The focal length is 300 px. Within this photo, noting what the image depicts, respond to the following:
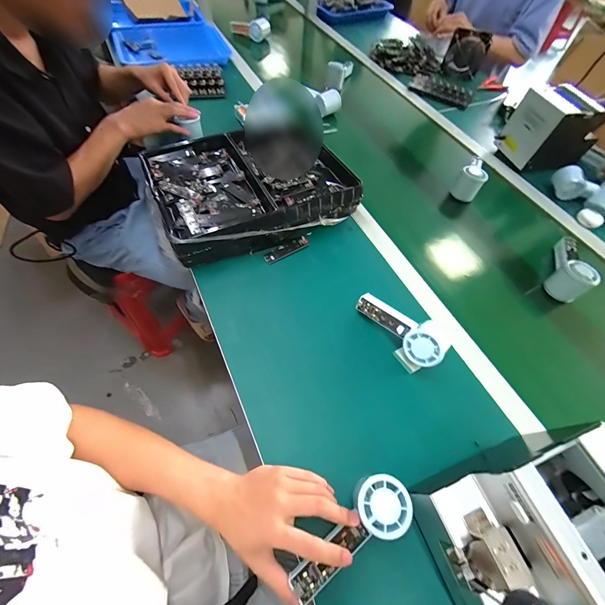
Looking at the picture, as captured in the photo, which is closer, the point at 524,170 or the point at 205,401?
the point at 524,170

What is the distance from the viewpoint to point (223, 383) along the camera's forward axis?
1.241 metres

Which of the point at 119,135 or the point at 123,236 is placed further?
the point at 123,236

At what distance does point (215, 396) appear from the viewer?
4.014 ft

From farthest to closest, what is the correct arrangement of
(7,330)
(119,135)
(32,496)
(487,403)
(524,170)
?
1. (7,330)
2. (524,170)
3. (119,135)
4. (487,403)
5. (32,496)

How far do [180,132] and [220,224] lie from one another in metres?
0.340

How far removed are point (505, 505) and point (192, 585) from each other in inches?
16.04

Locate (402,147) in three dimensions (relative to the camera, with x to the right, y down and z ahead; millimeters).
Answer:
(564, -872, 1666)

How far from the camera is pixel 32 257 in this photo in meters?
1.123

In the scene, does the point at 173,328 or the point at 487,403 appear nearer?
the point at 487,403

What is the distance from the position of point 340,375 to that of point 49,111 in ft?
2.702

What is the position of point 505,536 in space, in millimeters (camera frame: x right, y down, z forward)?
(192, 222, 280)

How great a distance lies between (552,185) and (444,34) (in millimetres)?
748

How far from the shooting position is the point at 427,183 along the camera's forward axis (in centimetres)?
158.6

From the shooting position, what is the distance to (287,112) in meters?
0.633

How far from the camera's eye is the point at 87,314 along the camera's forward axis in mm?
1290

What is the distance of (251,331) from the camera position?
0.492 metres

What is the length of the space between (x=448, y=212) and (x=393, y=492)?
654mm

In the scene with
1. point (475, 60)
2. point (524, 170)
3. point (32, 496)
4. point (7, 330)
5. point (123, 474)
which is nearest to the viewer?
point (32, 496)

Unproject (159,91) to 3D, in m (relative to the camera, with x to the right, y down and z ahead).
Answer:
(-0.369, -0.543, 0.760)

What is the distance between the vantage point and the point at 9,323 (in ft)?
4.067

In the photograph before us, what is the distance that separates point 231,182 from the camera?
0.597 m

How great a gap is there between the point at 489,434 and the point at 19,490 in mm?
524
